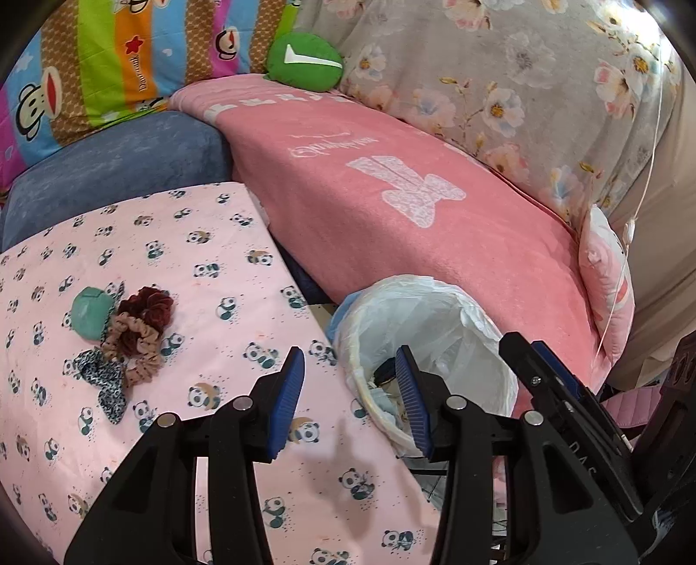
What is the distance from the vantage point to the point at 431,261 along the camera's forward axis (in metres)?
0.415

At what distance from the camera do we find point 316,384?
267 millimetres

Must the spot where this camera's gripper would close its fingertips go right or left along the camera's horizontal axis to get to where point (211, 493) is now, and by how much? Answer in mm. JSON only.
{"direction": "left", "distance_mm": 32}

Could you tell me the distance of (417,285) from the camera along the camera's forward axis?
0.378 meters

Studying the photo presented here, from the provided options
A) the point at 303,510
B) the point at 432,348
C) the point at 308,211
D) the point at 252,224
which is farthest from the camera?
the point at 308,211

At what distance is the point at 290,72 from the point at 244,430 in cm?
126.6

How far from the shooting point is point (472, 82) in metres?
0.671

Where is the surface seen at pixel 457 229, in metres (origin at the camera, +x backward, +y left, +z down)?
(-0.481, -0.210, -0.103)

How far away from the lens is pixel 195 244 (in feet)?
1.097

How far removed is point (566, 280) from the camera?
0.504 meters

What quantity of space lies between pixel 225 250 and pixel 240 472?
1.118 ft

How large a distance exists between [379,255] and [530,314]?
0.967ft

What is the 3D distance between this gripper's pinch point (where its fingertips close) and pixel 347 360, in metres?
0.159

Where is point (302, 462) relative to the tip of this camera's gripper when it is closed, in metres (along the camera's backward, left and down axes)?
(-0.079, 0.044, 0.136)

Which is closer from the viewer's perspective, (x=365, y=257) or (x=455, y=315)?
(x=455, y=315)

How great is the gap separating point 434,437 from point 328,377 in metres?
0.221

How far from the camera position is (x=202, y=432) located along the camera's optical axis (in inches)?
2.62

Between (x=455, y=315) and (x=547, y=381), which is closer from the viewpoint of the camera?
(x=547, y=381)

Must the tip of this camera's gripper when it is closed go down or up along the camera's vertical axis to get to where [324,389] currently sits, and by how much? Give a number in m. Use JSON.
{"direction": "down", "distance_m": 0.077}

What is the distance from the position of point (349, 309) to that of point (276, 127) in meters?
0.500

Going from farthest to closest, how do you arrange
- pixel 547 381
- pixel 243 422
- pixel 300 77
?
pixel 300 77 > pixel 547 381 > pixel 243 422

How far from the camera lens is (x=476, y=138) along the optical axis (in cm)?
81.0

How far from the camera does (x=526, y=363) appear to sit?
119 millimetres

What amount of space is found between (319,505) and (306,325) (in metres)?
0.203

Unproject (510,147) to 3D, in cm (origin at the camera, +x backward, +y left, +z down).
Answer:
(-73.4, -57.4, -48.0)

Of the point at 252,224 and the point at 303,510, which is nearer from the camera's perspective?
the point at 303,510

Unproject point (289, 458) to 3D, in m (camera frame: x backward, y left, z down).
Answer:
(-0.209, 0.056, 0.166)
